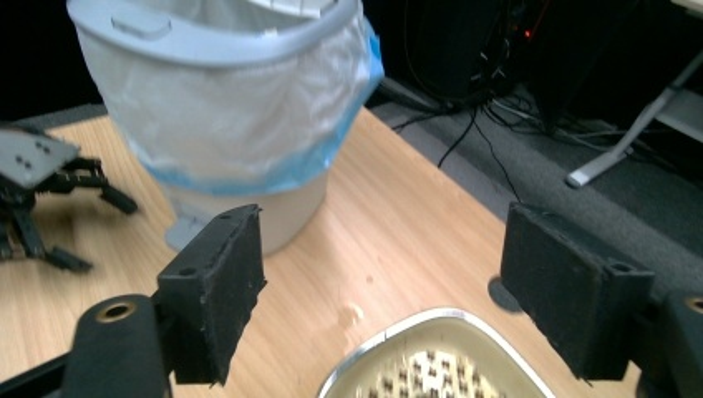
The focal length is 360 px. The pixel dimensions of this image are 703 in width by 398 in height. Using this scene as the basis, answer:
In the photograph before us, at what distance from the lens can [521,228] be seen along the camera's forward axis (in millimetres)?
88

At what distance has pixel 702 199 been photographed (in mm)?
1627

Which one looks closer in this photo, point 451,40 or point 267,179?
point 267,179

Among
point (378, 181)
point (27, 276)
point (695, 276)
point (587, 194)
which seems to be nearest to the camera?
point (27, 276)

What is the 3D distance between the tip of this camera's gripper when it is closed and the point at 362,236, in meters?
0.336

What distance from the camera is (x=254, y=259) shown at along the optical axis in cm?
9.0

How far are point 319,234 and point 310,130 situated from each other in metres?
0.188

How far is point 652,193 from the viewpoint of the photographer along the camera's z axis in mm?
1620

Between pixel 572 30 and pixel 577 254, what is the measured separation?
1.905m

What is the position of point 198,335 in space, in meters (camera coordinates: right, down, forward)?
(-0.028, 0.025, 0.066)

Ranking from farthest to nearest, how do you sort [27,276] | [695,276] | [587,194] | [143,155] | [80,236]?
[587,194] → [695,276] → [80,236] → [27,276] → [143,155]

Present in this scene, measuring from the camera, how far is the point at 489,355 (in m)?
0.247

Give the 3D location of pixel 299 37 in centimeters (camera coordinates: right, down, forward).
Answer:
(-3.5, -11.0, 24.6)

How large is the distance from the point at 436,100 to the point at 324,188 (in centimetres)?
153.6

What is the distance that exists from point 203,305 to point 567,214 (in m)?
1.675

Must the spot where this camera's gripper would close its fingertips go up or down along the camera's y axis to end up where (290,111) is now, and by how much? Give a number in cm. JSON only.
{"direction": "up", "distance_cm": 7.0}

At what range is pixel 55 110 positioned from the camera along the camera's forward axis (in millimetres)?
1441

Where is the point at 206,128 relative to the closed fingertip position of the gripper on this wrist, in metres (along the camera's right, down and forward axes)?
(-0.109, -0.055, 0.136)

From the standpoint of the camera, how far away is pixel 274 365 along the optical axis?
1.099 ft

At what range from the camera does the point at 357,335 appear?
1.190ft

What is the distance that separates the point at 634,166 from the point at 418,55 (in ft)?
3.866

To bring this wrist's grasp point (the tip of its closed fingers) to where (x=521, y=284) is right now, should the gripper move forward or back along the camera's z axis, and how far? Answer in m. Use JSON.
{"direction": "back", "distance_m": 0.023}

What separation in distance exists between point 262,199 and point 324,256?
0.123 m

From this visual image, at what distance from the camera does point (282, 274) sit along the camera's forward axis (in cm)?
39.7

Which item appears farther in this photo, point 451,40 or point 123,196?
point 451,40

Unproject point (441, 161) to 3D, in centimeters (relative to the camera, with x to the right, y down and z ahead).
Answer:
(40.3, -16.4, 159.8)
